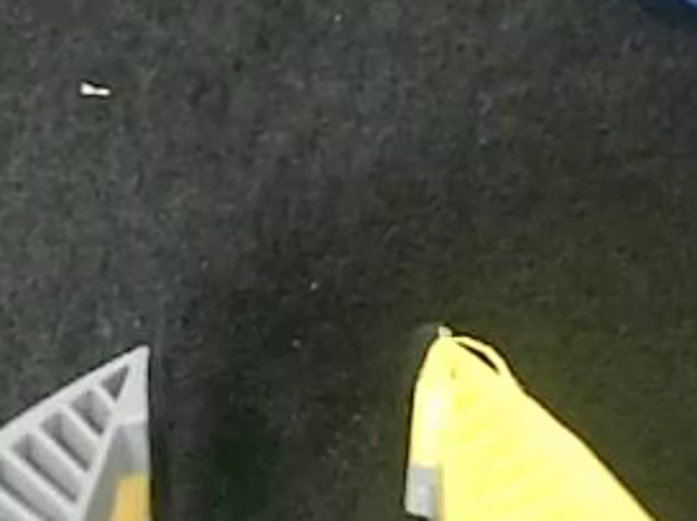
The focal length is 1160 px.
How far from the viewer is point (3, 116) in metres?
0.130

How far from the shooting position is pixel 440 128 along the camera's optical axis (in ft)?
0.445

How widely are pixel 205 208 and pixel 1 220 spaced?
0.94 inches

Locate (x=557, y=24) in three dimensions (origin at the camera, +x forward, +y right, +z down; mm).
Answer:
(136, 24, -27)

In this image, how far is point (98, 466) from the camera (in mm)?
106

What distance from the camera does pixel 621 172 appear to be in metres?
0.139

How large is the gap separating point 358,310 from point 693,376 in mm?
40

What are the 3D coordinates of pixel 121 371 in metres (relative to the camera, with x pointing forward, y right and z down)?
(0.125, -0.025, 0.012)

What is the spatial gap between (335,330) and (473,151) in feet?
0.086

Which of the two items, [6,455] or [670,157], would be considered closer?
[6,455]

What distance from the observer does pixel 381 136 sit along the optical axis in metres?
0.135

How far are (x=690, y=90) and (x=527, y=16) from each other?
21mm

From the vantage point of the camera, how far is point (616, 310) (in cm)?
14.1

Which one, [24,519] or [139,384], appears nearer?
[24,519]

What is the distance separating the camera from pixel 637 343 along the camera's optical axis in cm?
14.1

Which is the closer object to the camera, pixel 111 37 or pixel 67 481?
pixel 67 481

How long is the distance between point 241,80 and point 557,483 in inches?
2.19

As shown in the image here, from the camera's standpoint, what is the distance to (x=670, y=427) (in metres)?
0.143

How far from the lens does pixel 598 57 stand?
0.137m

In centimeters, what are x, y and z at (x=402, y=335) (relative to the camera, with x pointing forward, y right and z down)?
(13.8, 0.6, 0.9)

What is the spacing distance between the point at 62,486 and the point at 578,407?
64mm
